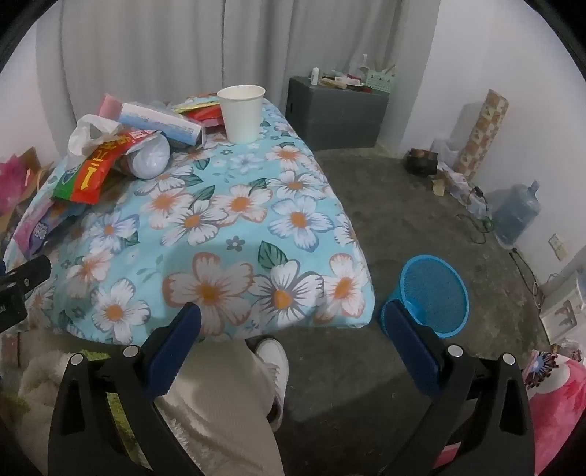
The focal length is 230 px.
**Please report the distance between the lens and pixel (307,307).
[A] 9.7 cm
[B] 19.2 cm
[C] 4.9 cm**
B

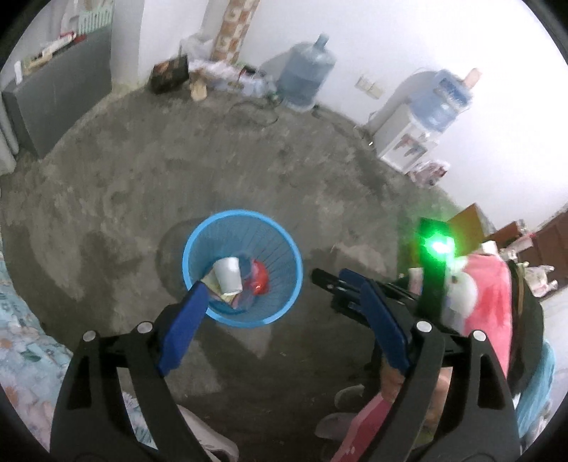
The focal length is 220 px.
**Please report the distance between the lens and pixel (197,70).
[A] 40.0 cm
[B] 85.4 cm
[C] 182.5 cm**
B

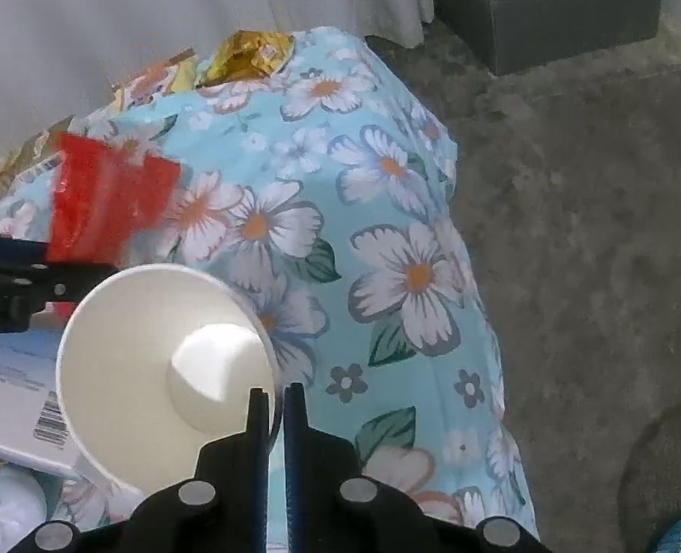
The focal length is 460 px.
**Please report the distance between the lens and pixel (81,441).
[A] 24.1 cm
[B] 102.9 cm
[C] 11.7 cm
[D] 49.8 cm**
C

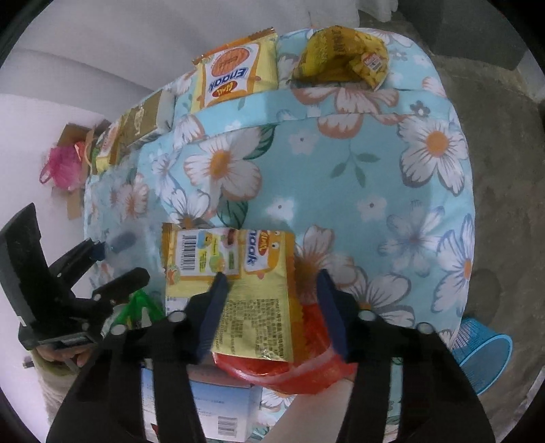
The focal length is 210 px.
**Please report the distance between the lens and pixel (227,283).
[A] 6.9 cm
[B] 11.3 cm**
B

